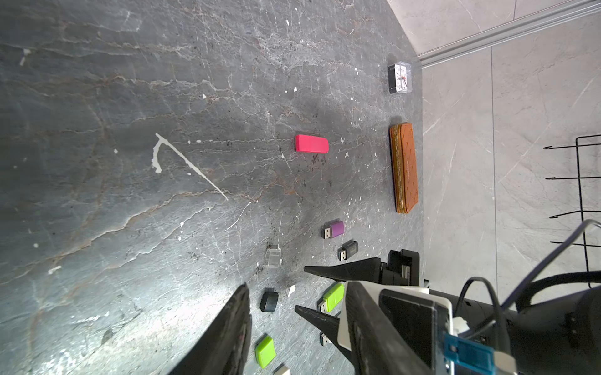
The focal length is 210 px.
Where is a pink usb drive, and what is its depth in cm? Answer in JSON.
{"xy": [310, 143], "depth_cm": 25.1}
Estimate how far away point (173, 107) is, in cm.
15.1
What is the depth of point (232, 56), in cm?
18.6
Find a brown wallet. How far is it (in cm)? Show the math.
Location: (401, 132)
Edges: (400, 123), (408, 212)
Apparent span = sqrt((408 - 400)^2 + (212 - 123)^2) = 89 px
Actual span ≈ 18.9 cm
Depth = focal length * actual span / apparent span = 210 * 18.9 / 89 = 44.6 cm
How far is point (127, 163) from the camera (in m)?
0.131
